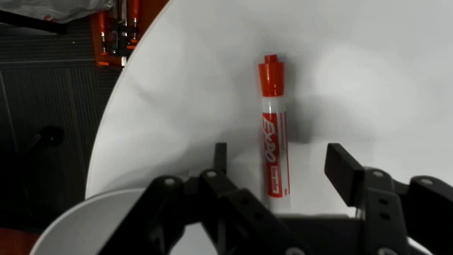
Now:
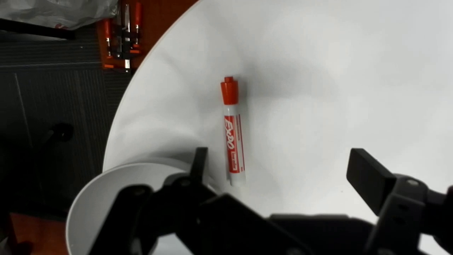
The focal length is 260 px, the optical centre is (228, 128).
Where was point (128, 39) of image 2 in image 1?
[125, 34]
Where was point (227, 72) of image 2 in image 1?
[267, 50]
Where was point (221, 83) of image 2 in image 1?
[259, 65]
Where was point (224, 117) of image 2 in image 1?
[262, 114]
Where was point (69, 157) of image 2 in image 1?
[59, 163]
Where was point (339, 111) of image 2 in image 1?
[430, 108]
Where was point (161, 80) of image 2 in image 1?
[171, 61]
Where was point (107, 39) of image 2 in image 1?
[102, 33]
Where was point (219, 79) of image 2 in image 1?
[255, 61]
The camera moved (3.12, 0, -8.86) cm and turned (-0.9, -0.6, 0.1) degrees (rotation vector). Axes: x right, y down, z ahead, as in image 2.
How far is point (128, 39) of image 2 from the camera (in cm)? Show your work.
In image 1: (125, 34)
Lens distortion: small
Without the rotation = (125, 34) rotated by (0.9, 0.6, -0.1) degrees = (127, 30)
Disparity in y = 30 − 39 = -9 px, too small to triangulate
Depth ≈ 92.9 cm
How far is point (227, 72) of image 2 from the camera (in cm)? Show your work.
In image 1: (267, 50)
Lens distortion: small
Without the rotation = (267, 50) rotated by (0.9, 0.6, -0.1) degrees = (270, 45)
Disparity in x = 270 − 227 = 43 px
Pixels from centre = 270 − 228 = 42 px
Depth = (focal length × move right − pixels from centre × move ahead) ÷ disparity = (260 × 3.12 − 42 × (-8.86)) ÷ 43 = (811.2 − (-372.12)) ÷ 43 = 1183.32 ÷ 43 = 27.5 cm
